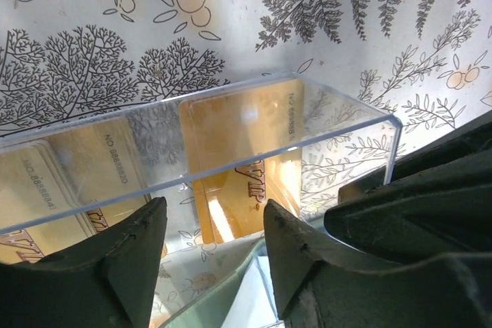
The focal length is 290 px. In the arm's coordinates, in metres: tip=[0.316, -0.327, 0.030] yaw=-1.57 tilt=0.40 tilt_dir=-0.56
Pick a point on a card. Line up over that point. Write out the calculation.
Card: at (240, 123)
Spot straight below the gripper: (213, 204)
Gap right in the image ≈ 0.014 m
Gap up in the image ≈ 0.042 m
Image right, in the arm's axes = (cos(yaw), sin(yaw)) = (cos(-1.57), sin(-1.57)) = (0.001, -1.000)
Image up, in the arm's axes = (-sin(yaw), cos(yaw)) = (1.000, 0.001)
Move = gap right × image right + gap up × image up = 0.014 × (0.001, -1.000) + 0.042 × (1.000, 0.001) = (0.042, -0.014) m
Goal = tip + move = (0.316, -0.327) + (0.042, -0.014) = (0.358, -0.341) m
Distance to move = √(0.042² + (-0.014)²) = 0.044 m
Already lined up (within 0.02 m)? 0.044 ≥ 0.02, so no
